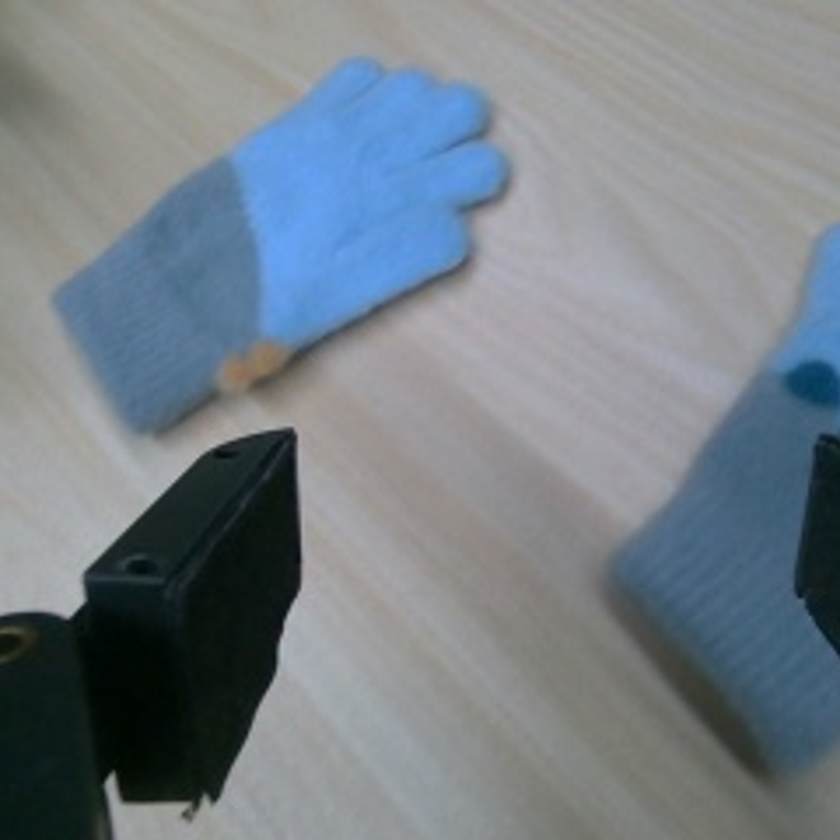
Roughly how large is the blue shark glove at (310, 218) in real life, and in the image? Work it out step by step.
True size: about 13.4 cm
Endpoints: (84, 356), (487, 111)
Size in pixels = sqrt((487 - 84)^2 + (356 - 111)^2) = 472 px
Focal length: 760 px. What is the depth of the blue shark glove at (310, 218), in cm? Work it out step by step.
Depth = focal length * true size / size in pixels = 760 * 13.4 / 472 = 21.6 cm
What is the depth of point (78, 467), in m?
0.21
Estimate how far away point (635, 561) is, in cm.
16.5
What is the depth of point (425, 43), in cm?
24.8
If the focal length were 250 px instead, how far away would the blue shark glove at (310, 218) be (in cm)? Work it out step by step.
Depth = focal length * true size / size in pixels = 250 * 13.4 / 472 = 7.1 cm
